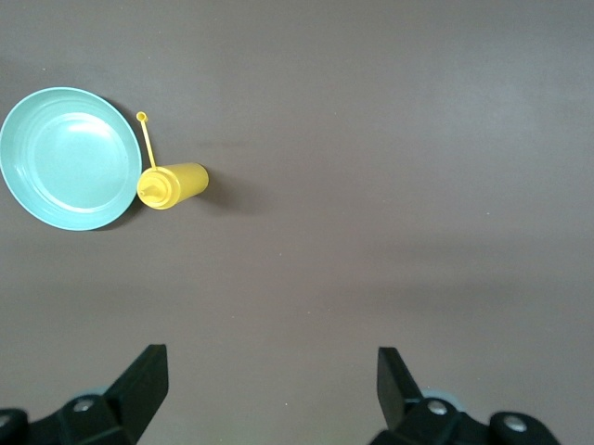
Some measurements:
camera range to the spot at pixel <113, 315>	0.570 meters
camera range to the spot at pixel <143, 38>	0.493 meters
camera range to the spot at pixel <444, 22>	0.492 meters
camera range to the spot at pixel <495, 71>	0.504 meters
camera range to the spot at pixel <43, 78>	0.503 meters
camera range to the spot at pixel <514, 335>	0.580 meters
